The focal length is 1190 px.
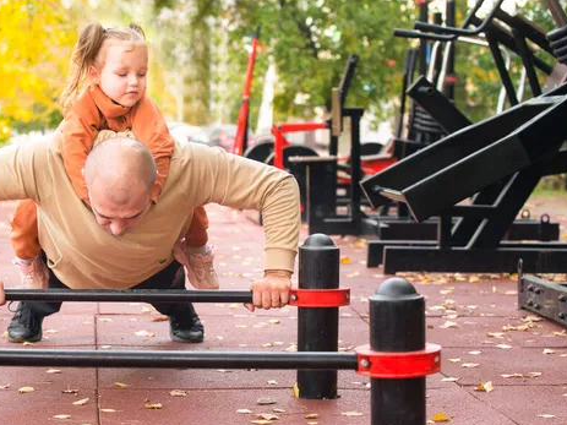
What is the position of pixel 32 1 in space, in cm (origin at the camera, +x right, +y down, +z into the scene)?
(-488, -410, 2298)

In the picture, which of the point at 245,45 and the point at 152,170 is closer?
the point at 152,170

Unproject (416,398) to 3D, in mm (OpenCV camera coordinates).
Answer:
(331, 461, 2968)

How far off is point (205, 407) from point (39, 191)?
1034 millimetres

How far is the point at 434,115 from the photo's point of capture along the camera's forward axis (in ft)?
30.1

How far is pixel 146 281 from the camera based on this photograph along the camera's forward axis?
17.2 feet

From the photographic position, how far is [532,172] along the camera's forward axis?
327 inches

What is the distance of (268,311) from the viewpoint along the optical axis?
23.5ft

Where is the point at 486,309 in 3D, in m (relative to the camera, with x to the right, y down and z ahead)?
(1.25, 0.59, 7.35)

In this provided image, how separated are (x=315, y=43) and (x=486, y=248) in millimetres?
13114

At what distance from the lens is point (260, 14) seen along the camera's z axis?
68.6 ft

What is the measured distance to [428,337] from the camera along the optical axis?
6.30 meters

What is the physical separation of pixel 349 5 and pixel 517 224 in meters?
10.1

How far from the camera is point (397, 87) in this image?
21.8 m

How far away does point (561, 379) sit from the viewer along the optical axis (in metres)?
5.24

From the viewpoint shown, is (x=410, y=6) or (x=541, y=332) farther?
(x=410, y=6)

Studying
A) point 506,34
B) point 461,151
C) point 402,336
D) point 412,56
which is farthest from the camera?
point 412,56

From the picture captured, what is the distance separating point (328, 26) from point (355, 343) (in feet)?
51.5

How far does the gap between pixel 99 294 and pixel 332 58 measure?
1777cm

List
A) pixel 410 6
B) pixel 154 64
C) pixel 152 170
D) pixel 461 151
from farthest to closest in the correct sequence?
pixel 154 64
pixel 410 6
pixel 461 151
pixel 152 170

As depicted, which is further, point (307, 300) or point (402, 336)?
point (307, 300)

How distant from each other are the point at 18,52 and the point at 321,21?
772 cm

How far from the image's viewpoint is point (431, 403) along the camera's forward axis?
4.71 metres
